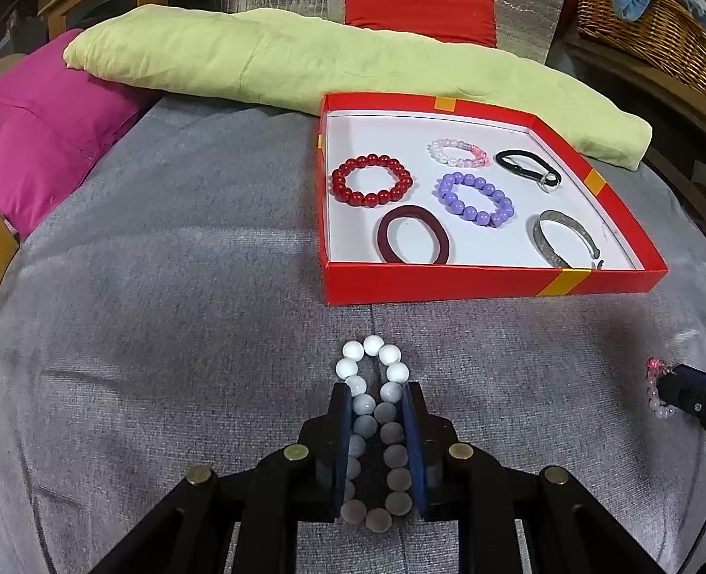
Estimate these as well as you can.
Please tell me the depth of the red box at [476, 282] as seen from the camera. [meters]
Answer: 0.152
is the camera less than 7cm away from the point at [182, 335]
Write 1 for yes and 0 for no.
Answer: 0
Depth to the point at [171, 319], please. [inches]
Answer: 6.0
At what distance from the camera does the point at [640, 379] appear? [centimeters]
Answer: 13.1
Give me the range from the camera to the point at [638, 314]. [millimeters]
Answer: 164
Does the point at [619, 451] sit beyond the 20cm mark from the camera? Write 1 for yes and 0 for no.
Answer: 0
